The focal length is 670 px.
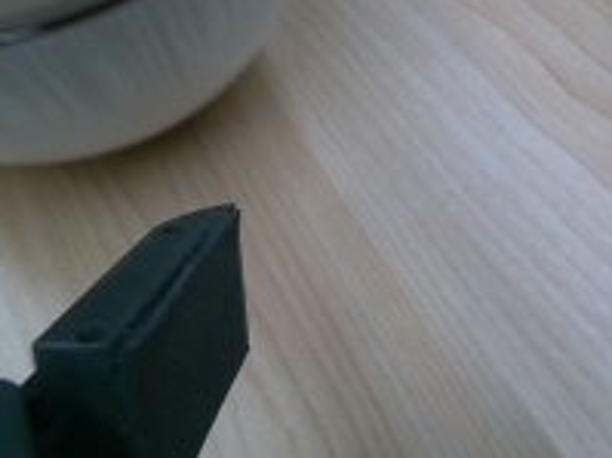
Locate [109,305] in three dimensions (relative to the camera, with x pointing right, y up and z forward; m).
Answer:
(-0.020, -0.008, 0.074)

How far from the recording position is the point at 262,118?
18.0 cm

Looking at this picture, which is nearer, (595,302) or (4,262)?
(595,302)

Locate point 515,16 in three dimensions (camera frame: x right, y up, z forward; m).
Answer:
(0.062, 0.063, 0.188)

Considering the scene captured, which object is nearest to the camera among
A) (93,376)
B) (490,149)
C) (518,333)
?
(93,376)

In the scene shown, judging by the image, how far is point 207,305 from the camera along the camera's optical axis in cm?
8.5

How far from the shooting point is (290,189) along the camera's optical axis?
168mm

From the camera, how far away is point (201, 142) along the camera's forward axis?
0.587 ft

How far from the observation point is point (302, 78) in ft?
0.608

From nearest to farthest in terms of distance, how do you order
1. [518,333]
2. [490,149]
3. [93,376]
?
[93,376] < [518,333] < [490,149]

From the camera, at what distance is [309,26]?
19.5 centimetres

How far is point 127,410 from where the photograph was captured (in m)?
0.068

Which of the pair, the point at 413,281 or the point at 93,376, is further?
the point at 413,281

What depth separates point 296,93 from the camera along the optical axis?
0.601 feet

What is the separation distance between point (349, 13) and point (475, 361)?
0.109 m

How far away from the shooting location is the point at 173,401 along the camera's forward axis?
3.00 inches

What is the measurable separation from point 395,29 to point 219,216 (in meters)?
0.118

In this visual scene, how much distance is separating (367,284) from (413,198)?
25mm

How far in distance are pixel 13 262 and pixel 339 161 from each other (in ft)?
0.258

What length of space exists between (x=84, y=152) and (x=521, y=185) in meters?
0.100

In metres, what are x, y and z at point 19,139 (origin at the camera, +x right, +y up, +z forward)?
(-0.054, 0.017, 0.139)

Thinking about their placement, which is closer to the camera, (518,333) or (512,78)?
(518,333)

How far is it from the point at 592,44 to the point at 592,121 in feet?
0.093
